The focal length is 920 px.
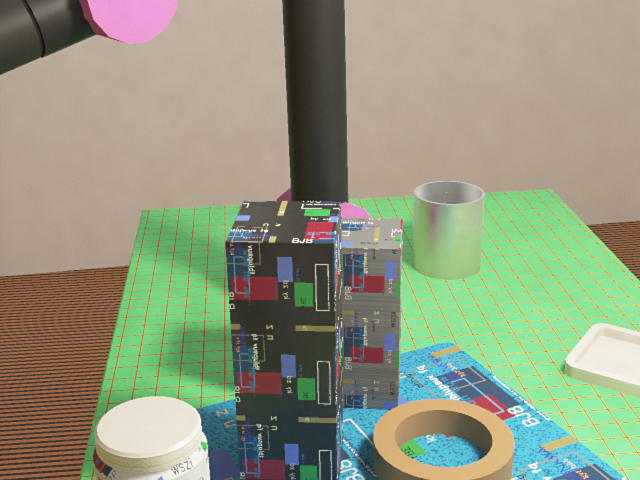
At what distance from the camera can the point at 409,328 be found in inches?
36.80

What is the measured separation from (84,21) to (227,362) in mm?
355

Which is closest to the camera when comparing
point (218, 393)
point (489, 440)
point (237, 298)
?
point (237, 298)

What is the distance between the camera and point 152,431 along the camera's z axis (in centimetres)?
59.1

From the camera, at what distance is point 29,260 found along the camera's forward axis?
3022 mm

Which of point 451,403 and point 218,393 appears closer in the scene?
point 451,403

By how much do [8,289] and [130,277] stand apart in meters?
2.033

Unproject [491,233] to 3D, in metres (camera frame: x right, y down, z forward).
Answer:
(0.216, -0.008, 1.160)

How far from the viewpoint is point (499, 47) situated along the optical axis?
3.027m

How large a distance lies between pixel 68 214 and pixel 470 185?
2164 mm

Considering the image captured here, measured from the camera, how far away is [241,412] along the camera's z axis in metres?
0.666

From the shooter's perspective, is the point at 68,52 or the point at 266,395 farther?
the point at 68,52

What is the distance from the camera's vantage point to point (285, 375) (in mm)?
650

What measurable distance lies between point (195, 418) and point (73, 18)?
299 millimetres

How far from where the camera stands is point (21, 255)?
118.52 inches

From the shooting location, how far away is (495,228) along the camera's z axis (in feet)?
3.853

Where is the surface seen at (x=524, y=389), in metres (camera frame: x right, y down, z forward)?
(0.183, 0.134, 0.826)

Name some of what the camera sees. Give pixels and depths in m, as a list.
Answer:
- box (287, 338): 0.639 m
